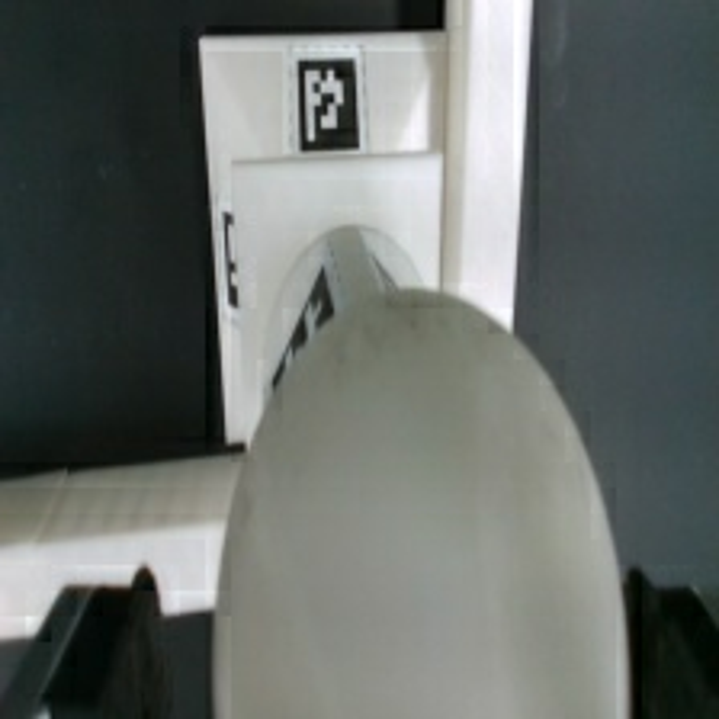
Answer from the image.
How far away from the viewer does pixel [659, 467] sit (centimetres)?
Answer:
23.6 centimetres, roughly.
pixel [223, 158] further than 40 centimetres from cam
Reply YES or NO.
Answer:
NO
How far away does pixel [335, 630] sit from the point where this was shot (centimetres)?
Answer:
6.7 centimetres or so.
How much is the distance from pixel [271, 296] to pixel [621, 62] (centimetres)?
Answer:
Just about 15.0 centimetres.
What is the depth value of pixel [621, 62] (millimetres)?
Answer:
Roughly 198 millimetres.
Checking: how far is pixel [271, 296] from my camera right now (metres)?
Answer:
I'd estimate 0.135 metres.
